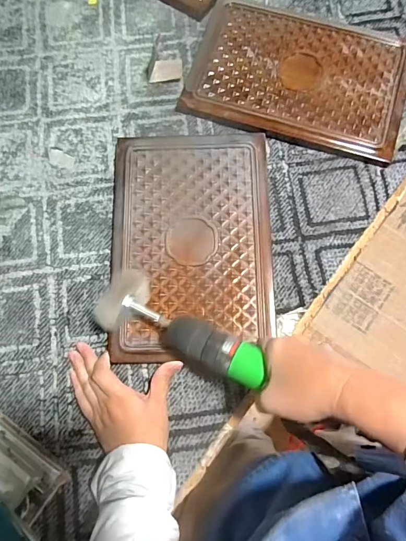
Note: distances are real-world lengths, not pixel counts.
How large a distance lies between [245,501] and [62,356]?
27.7cm

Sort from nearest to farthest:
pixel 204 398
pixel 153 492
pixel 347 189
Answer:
pixel 153 492
pixel 204 398
pixel 347 189

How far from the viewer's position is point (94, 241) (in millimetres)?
516

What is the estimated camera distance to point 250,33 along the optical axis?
0.56m

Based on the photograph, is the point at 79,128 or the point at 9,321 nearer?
the point at 9,321

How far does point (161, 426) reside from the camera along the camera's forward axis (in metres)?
0.44

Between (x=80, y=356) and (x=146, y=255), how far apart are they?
0.15 meters

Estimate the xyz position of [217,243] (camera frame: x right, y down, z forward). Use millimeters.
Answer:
(19, -36, 491)

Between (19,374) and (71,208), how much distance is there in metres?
0.23

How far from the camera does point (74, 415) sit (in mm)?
466

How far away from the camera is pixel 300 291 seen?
1.599 ft

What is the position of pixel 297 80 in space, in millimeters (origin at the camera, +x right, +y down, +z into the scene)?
(140, -281, 551)

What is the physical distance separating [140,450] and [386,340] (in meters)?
1.10

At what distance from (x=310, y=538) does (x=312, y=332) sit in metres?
1.04

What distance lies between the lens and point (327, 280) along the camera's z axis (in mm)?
492

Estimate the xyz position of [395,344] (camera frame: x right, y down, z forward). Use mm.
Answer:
(648, 248, 1257)

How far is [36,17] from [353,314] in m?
1.19

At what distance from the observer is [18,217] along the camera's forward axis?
20.70 inches

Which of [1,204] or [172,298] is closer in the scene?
[172,298]

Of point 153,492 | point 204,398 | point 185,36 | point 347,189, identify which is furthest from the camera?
point 185,36

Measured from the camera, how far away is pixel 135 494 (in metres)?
0.37

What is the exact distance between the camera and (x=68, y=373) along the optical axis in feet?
1.56
